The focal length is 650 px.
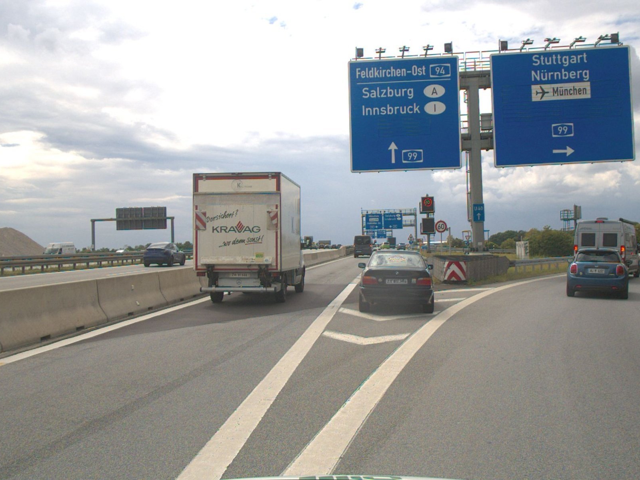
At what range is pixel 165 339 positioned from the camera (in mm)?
10445

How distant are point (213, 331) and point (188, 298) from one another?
21.6 ft

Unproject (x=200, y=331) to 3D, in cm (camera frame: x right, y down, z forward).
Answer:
(-210, 152, 1131)

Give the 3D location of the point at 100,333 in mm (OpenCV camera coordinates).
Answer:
(-3815, 1540, 11206)

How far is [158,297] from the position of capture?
15.8 m

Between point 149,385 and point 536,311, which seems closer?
point 149,385

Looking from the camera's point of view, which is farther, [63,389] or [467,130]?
[467,130]

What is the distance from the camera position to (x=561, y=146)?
3320 centimetres

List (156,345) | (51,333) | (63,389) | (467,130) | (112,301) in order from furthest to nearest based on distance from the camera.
(467,130) > (112,301) > (51,333) > (156,345) > (63,389)

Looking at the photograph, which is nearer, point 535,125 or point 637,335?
point 637,335

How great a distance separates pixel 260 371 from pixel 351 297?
35.4ft

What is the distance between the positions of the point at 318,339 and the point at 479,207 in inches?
992

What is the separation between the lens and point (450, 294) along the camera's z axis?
19400 mm

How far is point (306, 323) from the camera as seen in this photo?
1236 centimetres

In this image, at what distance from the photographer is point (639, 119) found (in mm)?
32258

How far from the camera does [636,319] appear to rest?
13.6 meters

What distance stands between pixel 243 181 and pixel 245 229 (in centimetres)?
106

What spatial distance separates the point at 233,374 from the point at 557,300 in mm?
12383

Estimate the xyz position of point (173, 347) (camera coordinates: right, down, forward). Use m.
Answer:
(-2.22, 1.55, 9.80)

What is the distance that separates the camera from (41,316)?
414 inches

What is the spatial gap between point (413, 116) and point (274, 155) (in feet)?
66.7

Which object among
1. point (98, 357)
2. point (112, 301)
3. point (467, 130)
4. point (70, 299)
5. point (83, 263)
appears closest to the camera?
point (98, 357)

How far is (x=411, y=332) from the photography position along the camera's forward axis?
1124 cm
